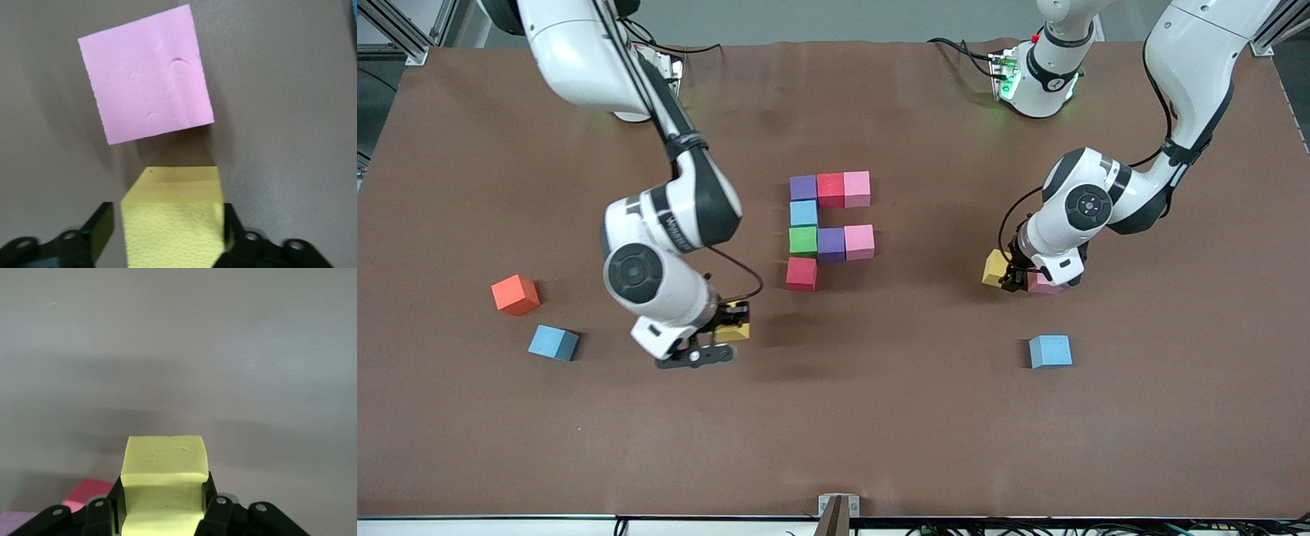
Question: Tell me the distance from the viewpoint to the surface at (38,431).
Answer: 335 millimeters

Question: Tell me the distance from the camera to the surface at (99,515).
Answer: 103 millimeters

Question: What is the distance between the camera and the yellow block at (164,463)?
Answer: 139 millimeters

Question: Report the depth value at the surface at (102,478).
Answer: 339 millimeters

